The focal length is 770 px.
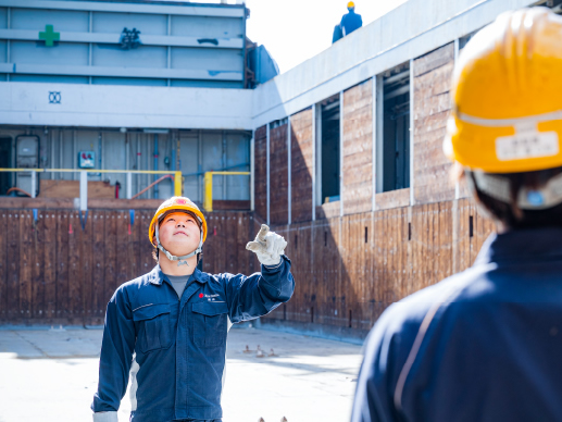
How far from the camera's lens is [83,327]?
22.7 metres

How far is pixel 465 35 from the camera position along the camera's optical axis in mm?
14121

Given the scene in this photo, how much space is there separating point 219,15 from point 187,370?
22.4 m

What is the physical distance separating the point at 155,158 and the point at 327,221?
26.3 feet

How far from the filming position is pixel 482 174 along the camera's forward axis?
5.01 ft

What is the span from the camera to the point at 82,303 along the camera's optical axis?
22.9 meters

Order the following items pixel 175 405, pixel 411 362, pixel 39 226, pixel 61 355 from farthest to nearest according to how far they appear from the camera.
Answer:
1. pixel 39 226
2. pixel 61 355
3. pixel 175 405
4. pixel 411 362

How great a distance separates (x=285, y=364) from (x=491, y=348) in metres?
12.3

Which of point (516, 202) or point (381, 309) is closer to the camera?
point (516, 202)

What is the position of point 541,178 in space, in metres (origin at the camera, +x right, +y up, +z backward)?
(0.49, 0.06, -1.45)

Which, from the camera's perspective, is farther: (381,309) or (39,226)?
(39,226)

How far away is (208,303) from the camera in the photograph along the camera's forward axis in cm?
429

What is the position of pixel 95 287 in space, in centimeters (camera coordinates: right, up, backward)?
(-544, -225, -2288)

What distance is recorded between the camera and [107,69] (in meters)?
25.0

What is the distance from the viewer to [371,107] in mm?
17372

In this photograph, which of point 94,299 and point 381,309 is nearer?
point 381,309

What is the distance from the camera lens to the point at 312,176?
66.3ft

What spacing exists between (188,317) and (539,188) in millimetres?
3016

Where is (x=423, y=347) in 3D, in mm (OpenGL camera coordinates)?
(263, -252, -1418)

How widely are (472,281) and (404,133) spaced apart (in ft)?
62.3

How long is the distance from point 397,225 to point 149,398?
12.7 m

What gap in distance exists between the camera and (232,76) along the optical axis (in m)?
25.3

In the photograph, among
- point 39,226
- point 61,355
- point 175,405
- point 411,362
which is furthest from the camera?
point 39,226
